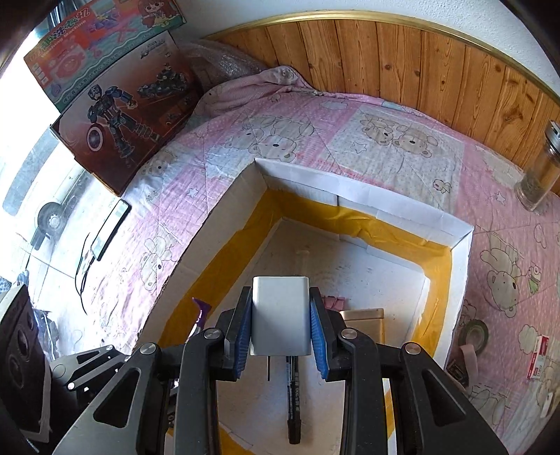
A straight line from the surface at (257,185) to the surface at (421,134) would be 35.1 cm long.
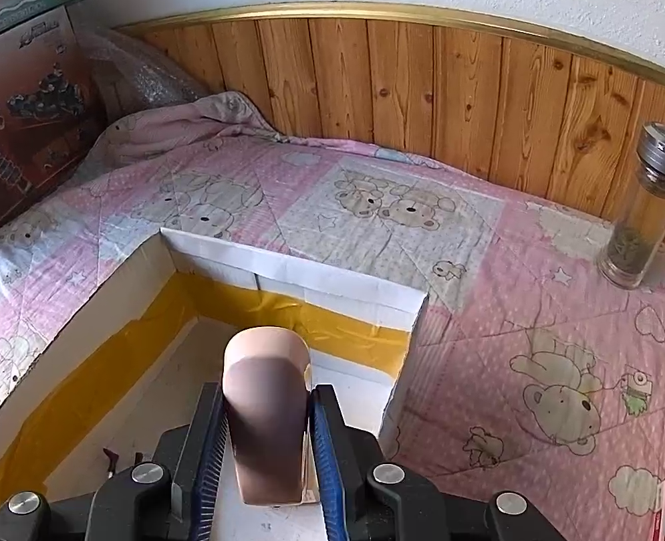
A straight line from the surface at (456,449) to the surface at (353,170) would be 41.2 cm long.
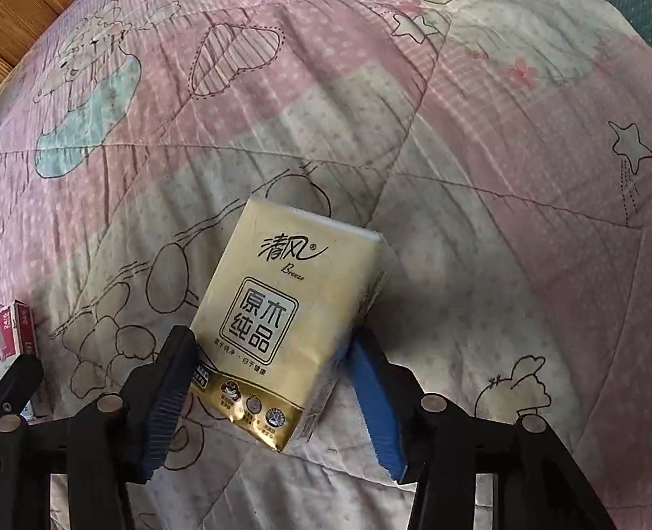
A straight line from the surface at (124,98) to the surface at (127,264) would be 11.8 cm long.
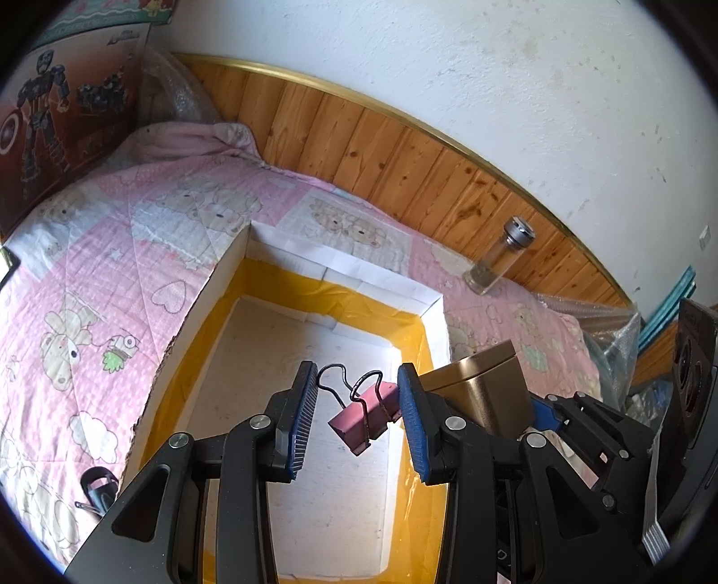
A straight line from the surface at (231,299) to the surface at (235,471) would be 26.3 cm long.
